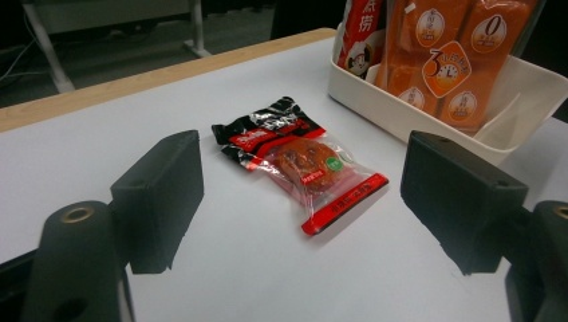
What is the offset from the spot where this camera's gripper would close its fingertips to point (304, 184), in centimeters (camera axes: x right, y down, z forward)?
(1.3, 2.4, 14.3)

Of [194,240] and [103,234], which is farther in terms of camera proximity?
[194,240]

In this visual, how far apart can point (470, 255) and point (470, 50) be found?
12.58 inches

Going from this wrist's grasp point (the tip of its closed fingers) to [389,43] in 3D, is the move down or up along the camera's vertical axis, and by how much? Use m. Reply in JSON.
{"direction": "up", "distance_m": 0.123}

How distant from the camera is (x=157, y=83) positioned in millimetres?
385

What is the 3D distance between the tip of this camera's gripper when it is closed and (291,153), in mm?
169

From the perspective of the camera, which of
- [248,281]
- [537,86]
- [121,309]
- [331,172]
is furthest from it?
[537,86]

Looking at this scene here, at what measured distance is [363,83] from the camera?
33.6 centimetres

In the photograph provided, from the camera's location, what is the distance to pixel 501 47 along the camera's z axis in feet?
1.04

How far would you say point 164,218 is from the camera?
76 mm

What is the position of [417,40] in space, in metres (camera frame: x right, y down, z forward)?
(0.141, -0.127, 0.306)

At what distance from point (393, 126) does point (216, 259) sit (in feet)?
0.80

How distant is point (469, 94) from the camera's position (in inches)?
13.35

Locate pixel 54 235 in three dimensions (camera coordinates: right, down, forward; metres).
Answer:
(-0.048, 0.015, 0.060)

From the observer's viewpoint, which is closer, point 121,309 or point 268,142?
point 121,309

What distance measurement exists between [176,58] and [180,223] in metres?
1.92

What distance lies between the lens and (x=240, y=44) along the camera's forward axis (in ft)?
6.59

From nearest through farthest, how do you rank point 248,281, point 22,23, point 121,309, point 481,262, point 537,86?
point 121,309 → point 481,262 → point 248,281 → point 537,86 → point 22,23

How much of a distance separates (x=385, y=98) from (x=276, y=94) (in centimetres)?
14.0

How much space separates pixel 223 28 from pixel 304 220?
2.24m

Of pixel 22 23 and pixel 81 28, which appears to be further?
pixel 22 23

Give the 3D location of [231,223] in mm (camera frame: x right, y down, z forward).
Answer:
(-44, 51, 240)

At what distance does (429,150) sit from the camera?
0.300 feet

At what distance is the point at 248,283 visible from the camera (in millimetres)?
207

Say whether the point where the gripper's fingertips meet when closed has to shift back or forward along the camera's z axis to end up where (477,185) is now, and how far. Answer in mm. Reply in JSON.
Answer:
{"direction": "back", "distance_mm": 32}

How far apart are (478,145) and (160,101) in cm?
34.5

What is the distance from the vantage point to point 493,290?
22.6 cm
